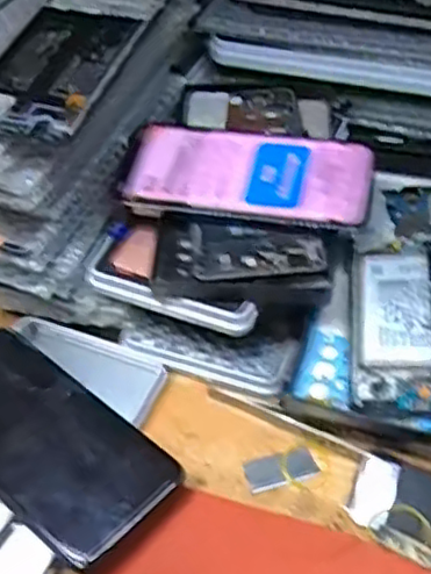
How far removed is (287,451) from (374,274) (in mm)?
111

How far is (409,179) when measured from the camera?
0.481m

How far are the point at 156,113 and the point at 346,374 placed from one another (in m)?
0.207

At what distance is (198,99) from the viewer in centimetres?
50.6

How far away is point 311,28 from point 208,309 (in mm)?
200

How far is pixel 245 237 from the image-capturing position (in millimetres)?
426

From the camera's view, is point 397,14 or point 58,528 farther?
point 397,14

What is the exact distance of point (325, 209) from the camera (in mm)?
423

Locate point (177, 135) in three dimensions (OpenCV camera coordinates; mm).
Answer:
(-24, -91, 465)

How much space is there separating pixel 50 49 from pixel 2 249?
11.4 centimetres

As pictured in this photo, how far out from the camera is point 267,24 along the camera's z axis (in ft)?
1.618

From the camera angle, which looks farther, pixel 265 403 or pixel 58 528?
pixel 265 403

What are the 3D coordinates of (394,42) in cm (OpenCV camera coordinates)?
(10.8, -14.8, 48.1)

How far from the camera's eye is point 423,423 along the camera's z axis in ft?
1.243

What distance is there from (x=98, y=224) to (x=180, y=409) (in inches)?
4.78

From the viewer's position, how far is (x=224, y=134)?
46.8 centimetres

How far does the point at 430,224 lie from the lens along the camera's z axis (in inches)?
17.65

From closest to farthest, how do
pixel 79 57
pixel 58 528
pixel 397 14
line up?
pixel 58 528 < pixel 79 57 < pixel 397 14

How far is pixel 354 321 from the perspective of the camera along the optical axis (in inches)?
16.64

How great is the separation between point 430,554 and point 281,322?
0.147 metres

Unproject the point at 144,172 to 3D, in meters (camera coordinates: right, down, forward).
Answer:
(-0.042, -0.066, 0.449)

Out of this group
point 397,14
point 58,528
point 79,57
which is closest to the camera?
point 58,528
